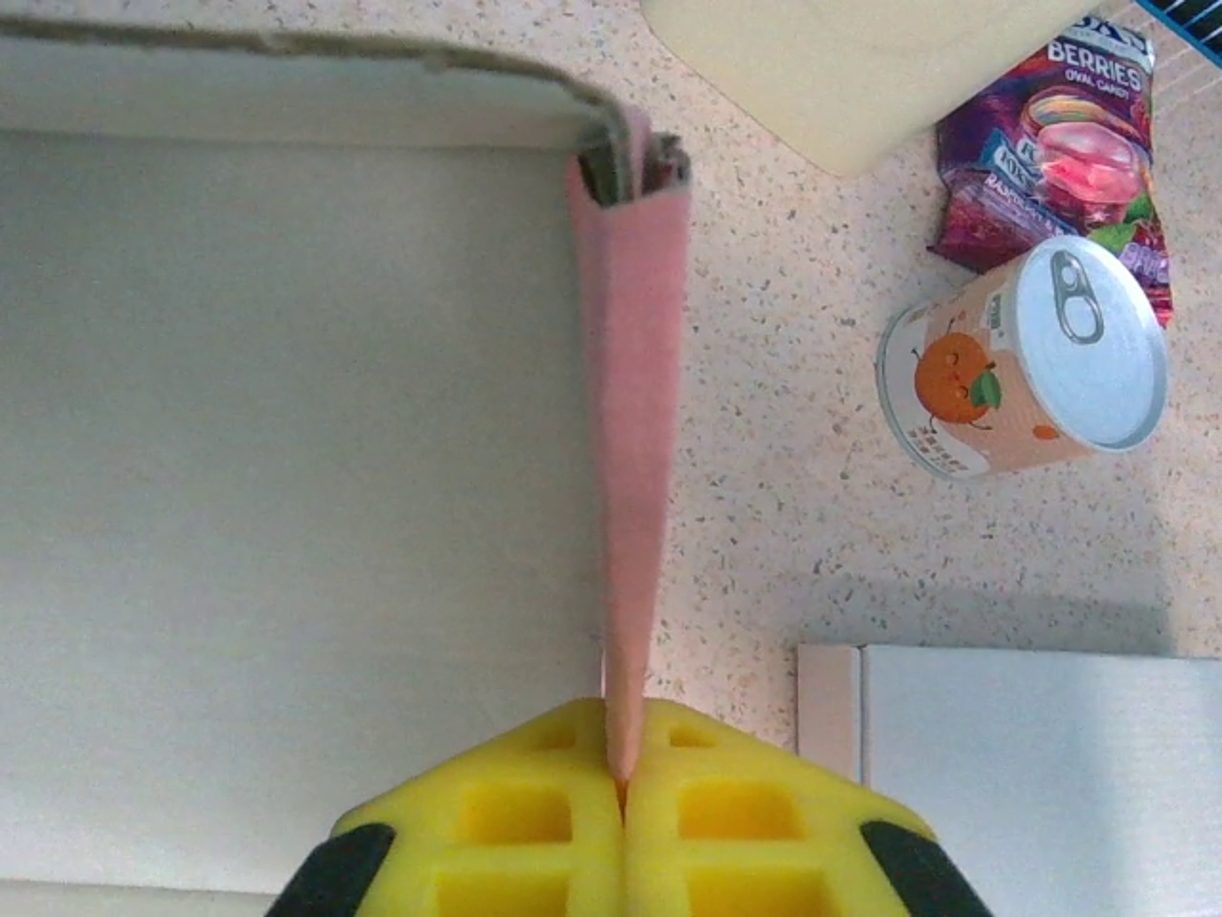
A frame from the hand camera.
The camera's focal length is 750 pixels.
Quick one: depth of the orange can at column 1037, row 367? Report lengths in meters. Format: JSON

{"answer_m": 0.236}

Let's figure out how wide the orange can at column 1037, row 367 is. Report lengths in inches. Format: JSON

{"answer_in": 2.7}

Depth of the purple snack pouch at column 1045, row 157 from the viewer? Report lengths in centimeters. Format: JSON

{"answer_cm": 31.7}

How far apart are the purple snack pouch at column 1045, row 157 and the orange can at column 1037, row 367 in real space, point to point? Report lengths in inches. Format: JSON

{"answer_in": 5.5}

